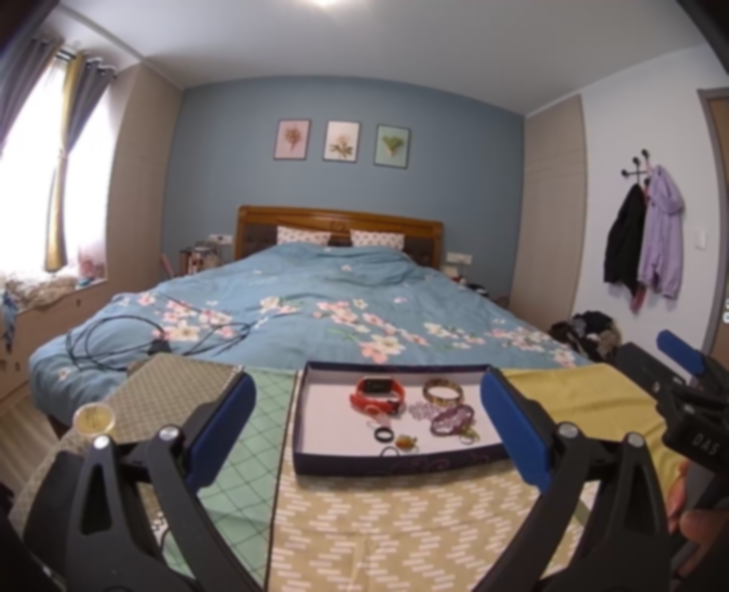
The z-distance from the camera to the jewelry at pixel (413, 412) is 1.1 ft.
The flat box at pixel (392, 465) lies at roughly 0.7 ft from the camera.
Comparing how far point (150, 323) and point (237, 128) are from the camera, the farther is point (237, 128).
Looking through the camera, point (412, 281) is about 6.0 ft away.
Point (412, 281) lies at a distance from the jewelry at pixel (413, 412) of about 5.1 ft.
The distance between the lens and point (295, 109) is 6.9 ft.
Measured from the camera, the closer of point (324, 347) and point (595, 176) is point (324, 347).
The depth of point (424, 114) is 7.2 ft.
